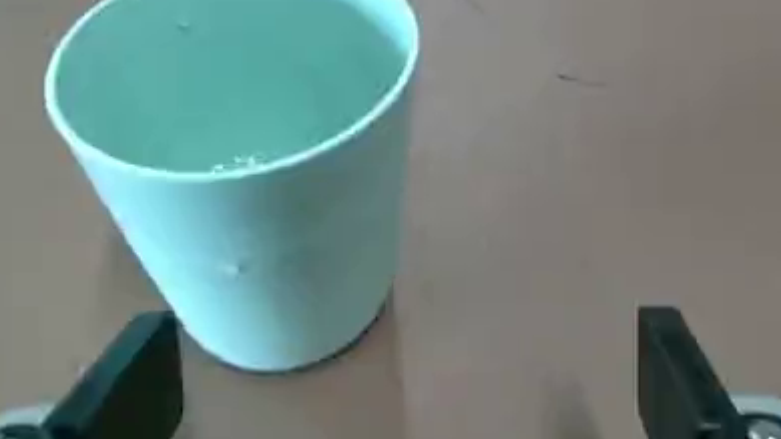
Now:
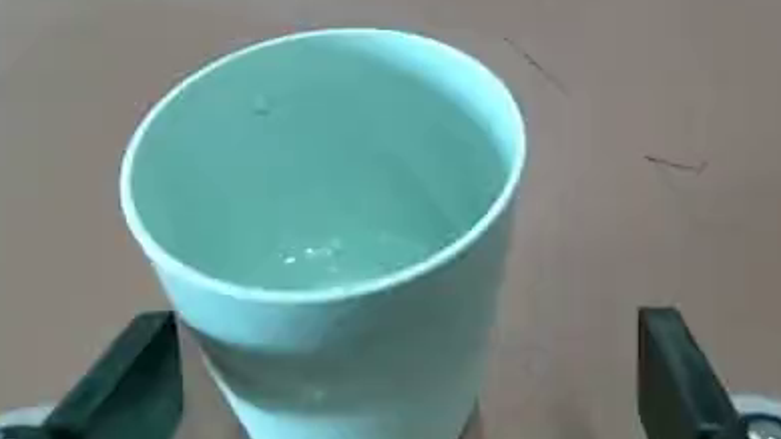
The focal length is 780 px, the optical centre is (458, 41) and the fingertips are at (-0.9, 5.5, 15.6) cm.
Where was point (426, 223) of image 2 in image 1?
[336, 120]
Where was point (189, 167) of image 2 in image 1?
[113, 77]
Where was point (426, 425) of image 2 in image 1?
[341, 305]
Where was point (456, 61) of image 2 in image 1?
out of view
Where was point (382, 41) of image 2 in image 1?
out of view
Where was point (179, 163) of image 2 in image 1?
[103, 72]
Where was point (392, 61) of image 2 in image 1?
out of view
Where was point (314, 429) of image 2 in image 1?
[229, 305]
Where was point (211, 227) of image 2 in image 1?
[136, 132]
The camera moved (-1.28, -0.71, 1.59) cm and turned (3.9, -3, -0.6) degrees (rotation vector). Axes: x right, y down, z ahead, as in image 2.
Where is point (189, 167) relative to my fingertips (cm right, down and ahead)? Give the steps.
Match in image 1: (113, 77)
Lens distortion: small
With the camera's turn undone = (113, 77) rotated by (-3.9, 3, 0.6) degrees = (158, 126)
Shift in y = 126 - 167 = -41 px
Pixels from centre = 126 - 41 = 85 px
Depth = (focal length * move down - pixels from centre * move ahead) / shift = (780 * (-0.71) - 85 * 1.59) / (-41) = (-553.8 - 135.15) / (-41) = -688.95 / (-41) = 16.8 cm
Right of the camera = (x - centre x) * depth / focal length = (189 - 458) * 16.8 / 780 = -5.8 cm
Down from the camera = (y - centre y) * depth / focal length = (167 - 41) * 16.8 / 780 = 2.7 cm
From the fingertips = (right, down, depth) - fingertips = (-5.8, 2.7, 16.8) - (-0.9, 5.5, 15.6) = (-4.9, -2.8, 1.2) cm
Between the fingers? no
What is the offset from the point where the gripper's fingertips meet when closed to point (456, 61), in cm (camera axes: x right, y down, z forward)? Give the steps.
Match in image 1: out of view, so can't triangulate
Estimated depth ~ 17.1 cm
Right of the camera = (x - centre x) * depth / focal length = (456 - 458) * 17.1 / 780 = 0.0 cm
Down from the camera = (y - centre y) * depth / focal length = (61 - 41) * 17.1 / 780 = 0.4 cm
From the fingertips = (right, down, depth) - fingertips = (0.0, 0.4, 17.1) - (-0.9, 5.5, 15.6) = (0.9, -5.1, 1.5) cm
Between the fingers? no
